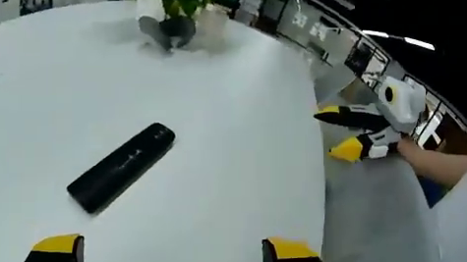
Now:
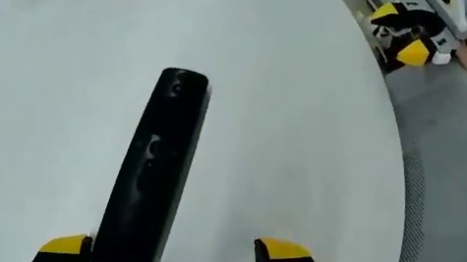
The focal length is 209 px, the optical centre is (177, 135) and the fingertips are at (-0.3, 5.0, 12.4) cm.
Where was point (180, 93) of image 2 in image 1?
[159, 137]
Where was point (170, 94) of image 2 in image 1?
[154, 135]
